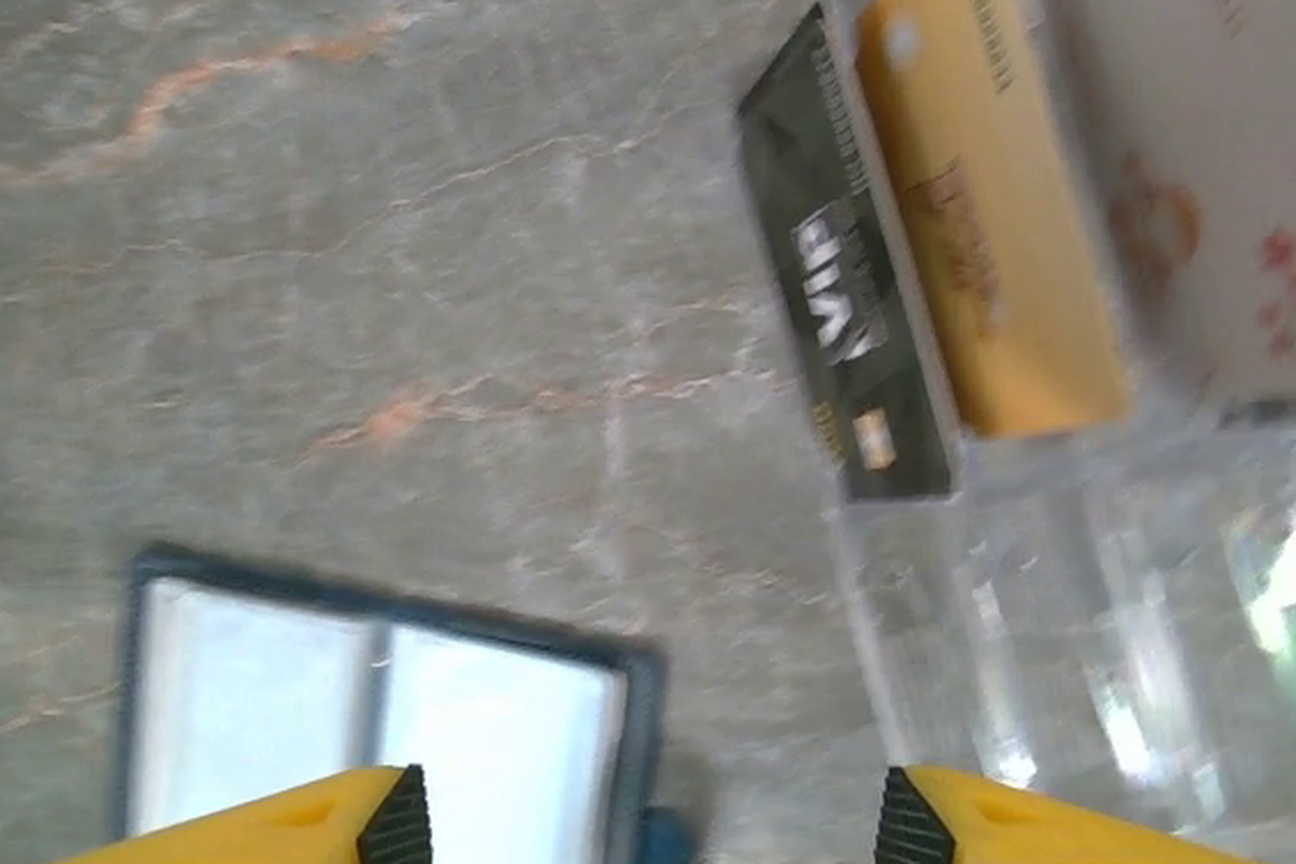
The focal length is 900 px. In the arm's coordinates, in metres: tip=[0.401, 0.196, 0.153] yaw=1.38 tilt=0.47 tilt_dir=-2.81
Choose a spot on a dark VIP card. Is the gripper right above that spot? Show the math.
Dark VIP card: at (812, 159)
Going straight down, the gripper lands at: (784, 582)
Gap right in the image ~ 0.009 m
Gap up in the image ~ 0.091 m
Image right, in the arm's axes = (cos(yaw), sin(yaw)) = (cos(1.38), sin(1.38)) = (0.190, 0.982)
Image up, in the arm's axes = (-sin(yaw), cos(yaw)) = (-0.982, 0.190)
Move = gap right * image right + gap up * image up = 0.009 * (0.190, 0.982) + 0.091 * (-0.982, 0.190) = (-0.088, 0.026) m
Goal = tip + move = (0.401, 0.196) + (-0.088, 0.026) = (0.313, 0.222) m
Distance to move = sqrt((-0.088)**2 + 0.026**2) = 0.092 m
Lined up (within 0.02 m)? 0.092 >= 0.02, so no
